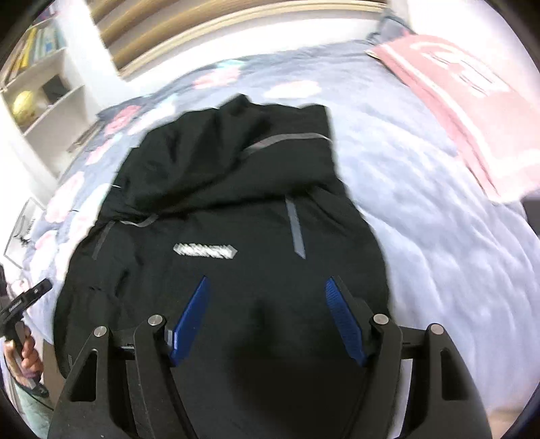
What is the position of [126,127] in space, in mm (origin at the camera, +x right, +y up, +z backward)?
(-688, 472, -748)

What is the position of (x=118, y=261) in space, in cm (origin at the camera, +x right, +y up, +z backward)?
(-23.0, -5.6, -25.5)

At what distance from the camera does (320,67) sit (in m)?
0.538

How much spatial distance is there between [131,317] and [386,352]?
0.255 meters

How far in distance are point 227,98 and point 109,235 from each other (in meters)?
0.501

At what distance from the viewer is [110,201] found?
34.1 centimetres

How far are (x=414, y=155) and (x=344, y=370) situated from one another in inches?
11.92

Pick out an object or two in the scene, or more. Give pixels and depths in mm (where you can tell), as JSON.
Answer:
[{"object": "yellow ball", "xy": [24, 103]}, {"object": "bed", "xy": [439, 236], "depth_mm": 177}, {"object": "black jacket", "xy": [236, 270], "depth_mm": 194}]

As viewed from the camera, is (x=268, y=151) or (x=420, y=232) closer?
(x=420, y=232)

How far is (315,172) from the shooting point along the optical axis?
22.9 centimetres

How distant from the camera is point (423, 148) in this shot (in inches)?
9.97

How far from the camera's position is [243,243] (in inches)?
8.38

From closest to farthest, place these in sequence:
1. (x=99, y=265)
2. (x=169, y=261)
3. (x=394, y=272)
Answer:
(x=394, y=272) → (x=169, y=261) → (x=99, y=265)

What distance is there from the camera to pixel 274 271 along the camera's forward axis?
18.6cm

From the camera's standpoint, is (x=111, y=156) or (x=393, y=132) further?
(x=111, y=156)

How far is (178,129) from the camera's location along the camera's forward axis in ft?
1.086

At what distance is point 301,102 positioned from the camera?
41.3cm

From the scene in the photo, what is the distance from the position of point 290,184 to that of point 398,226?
13.5cm
